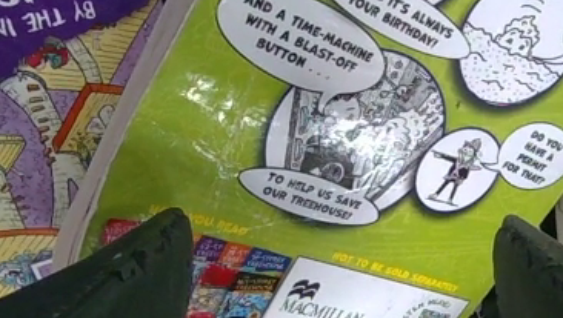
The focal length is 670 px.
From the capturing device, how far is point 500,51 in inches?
6.57

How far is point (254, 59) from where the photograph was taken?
5.86 inches

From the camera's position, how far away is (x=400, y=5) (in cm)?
15.3

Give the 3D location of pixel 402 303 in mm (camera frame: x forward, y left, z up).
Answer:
(202, -37, -44)

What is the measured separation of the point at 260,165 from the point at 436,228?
60 millimetres

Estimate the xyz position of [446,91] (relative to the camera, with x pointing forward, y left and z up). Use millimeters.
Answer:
(168, -43, 17)

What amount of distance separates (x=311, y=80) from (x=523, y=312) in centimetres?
7.1

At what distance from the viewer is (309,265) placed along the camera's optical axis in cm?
18.3

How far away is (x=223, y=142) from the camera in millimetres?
157

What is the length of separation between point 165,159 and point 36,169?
4.6cm

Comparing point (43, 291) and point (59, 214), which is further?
point (59, 214)

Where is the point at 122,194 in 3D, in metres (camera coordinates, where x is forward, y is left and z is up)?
(0.153, 0.035, -0.008)

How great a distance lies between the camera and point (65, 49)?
168 mm

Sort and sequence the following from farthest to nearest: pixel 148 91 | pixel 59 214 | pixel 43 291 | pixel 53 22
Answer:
pixel 59 214
pixel 53 22
pixel 148 91
pixel 43 291

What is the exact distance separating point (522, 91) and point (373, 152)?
4.5 cm

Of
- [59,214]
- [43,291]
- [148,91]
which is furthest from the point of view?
[59,214]

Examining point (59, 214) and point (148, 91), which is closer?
point (148, 91)

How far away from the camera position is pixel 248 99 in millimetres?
153

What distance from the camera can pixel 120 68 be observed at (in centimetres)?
17.2

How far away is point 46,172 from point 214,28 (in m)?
0.07

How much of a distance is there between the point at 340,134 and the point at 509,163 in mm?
55

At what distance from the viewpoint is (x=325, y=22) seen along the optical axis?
0.15m

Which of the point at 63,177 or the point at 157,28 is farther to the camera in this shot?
the point at 63,177
